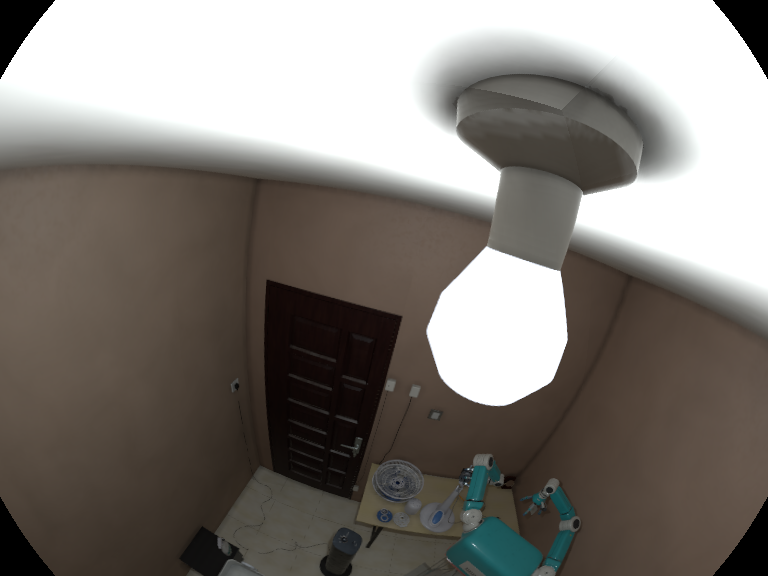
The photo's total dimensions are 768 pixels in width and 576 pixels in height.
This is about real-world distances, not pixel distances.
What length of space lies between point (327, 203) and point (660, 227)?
4.519 ft

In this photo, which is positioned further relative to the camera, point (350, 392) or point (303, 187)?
point (350, 392)

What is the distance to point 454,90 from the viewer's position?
0.309 ft

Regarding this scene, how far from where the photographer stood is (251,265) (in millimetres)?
1513

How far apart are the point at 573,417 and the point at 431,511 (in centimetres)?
119.3

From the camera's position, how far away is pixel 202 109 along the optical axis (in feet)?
0.471

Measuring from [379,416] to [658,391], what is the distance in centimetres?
170.1

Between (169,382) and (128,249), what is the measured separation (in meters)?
0.707

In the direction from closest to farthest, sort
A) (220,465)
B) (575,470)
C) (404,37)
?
(404,37) < (575,470) < (220,465)

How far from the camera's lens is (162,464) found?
0.845 m

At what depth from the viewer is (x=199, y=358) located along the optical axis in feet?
3.925

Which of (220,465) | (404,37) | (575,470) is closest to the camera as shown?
(404,37)

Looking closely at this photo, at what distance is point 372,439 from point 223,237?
5.493 feet

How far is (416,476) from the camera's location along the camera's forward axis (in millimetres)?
1659

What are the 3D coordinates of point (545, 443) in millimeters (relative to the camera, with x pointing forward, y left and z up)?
(1505, -1237, -1191)

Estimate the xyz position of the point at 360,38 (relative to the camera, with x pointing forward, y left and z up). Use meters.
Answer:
(0.065, 0.009, 0.091)

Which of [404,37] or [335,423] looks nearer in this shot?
[404,37]

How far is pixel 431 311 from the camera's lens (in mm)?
1398

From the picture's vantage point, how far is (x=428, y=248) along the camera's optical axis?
1315 millimetres

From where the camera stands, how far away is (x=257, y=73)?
0.094 metres

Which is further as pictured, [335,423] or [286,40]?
[335,423]

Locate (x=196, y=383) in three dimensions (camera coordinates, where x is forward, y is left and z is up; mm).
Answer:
(1181, 1081, -550)

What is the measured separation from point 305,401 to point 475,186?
6.003ft
